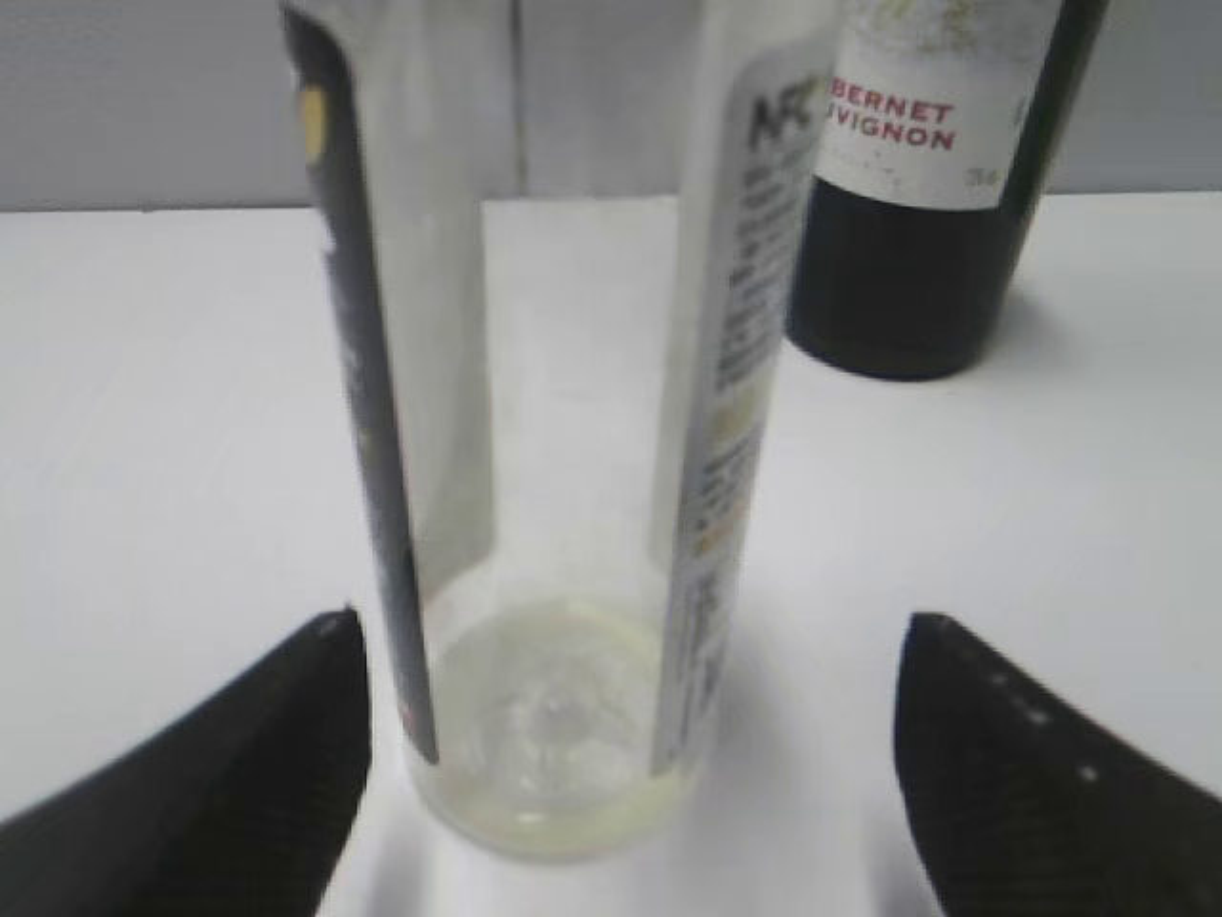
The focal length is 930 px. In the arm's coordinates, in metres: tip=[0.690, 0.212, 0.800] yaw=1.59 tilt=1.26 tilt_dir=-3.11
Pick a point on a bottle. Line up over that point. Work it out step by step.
Bottle: at (951, 90)
Where the gripper would land: (632, 835)
Error right in the picture ~ 0.065 m
Error up in the picture ~ 0.124 m
Picture right, in the arm's axes = (cos(yaw), sin(yaw)) = (cos(1.59), sin(1.59)) = (-0.019, 1.000)
Picture up, in the arm's axes = (-sin(yaw), cos(yaw)) = (-1.000, -0.019)
Move = error right * picture right + error up * picture up = 0.065 * (-0.019, 1.000) + 0.124 * (-1.000, -0.019) = (-0.125, 0.063) m
Target = tip + move = (0.690, 0.212) + (-0.125, 0.063) = (0.565, 0.275) m
Length of the move = sqrt((-0.125)**2 + 0.063**2) = 0.140 m
Already lined up (within 0.02 m)? 0.140 >= 0.02, so no
